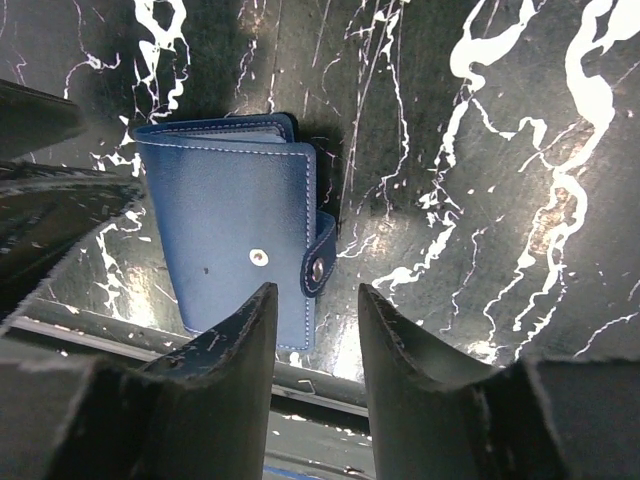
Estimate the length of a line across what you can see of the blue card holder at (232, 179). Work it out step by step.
True size ≈ 7.9 cm
Edges: (165, 253), (325, 213)
Apparent size = √((325 - 165)² + (253 - 213)²) = 165 px
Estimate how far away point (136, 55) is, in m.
0.17
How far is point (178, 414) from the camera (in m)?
0.05
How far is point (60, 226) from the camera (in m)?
0.13
